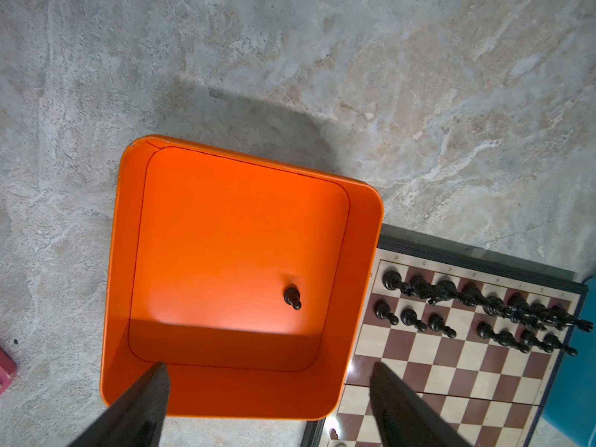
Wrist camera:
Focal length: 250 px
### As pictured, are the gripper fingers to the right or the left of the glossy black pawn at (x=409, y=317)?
left

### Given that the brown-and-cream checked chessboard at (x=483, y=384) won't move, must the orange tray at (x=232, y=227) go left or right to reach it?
right

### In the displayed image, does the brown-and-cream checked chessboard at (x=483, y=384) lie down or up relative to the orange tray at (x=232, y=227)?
down

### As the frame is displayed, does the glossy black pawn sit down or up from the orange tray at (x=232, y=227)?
down

